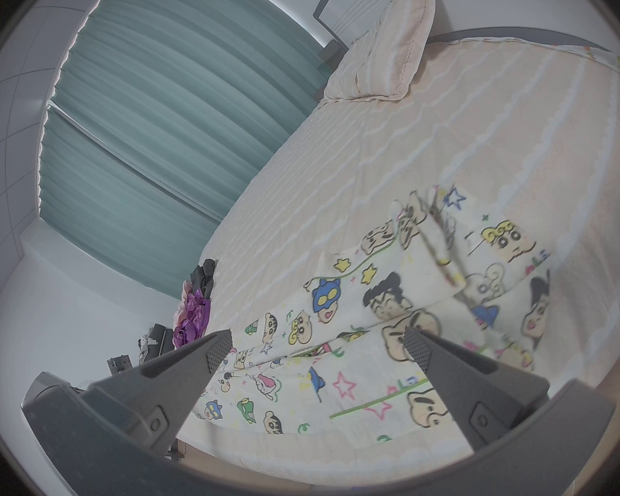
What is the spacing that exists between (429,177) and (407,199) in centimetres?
4.1

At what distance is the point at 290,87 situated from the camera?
113.9cm

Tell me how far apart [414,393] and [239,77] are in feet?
5.717

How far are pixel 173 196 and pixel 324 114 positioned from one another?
1523 mm

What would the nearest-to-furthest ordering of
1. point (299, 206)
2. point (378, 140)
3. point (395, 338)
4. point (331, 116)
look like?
point (395, 338), point (378, 140), point (299, 206), point (331, 116)

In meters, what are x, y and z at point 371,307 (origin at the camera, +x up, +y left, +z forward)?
(-0.057, -0.058, 0.167)

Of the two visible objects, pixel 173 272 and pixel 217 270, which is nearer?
pixel 217 270

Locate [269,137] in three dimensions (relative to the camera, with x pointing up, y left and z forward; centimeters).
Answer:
(90.3, 33.2, 135.0)

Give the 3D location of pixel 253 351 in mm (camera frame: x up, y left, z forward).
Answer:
(-167, 91, 270)

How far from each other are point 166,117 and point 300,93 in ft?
3.602

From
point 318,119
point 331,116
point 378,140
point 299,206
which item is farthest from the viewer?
point 318,119

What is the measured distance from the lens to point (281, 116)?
4.155 feet

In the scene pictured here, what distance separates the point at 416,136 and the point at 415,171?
8.6cm

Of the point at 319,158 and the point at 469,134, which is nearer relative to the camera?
the point at 469,134

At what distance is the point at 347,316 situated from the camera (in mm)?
184

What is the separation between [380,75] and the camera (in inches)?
13.94

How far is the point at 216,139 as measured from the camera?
126.2 cm

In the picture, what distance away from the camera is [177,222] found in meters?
1.618

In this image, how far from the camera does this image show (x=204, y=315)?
23.47 inches

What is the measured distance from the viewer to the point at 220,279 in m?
0.694

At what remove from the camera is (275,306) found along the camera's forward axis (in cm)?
33.0

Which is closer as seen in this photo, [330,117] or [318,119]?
[330,117]

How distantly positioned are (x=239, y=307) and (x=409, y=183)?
45.1 cm
